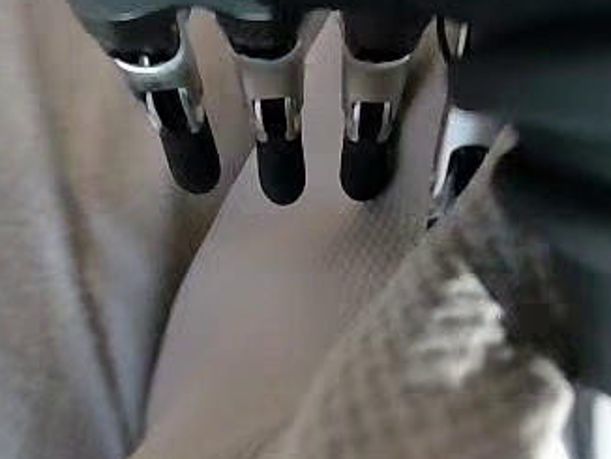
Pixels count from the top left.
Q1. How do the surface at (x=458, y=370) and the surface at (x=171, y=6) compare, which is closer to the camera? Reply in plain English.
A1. That would be the surface at (x=458, y=370).

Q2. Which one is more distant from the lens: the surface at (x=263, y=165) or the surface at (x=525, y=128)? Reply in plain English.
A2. That would be the surface at (x=263, y=165).

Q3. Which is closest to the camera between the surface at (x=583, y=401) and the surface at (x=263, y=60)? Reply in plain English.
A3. The nearer one is the surface at (x=583, y=401).

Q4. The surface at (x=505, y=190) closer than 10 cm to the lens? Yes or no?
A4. yes

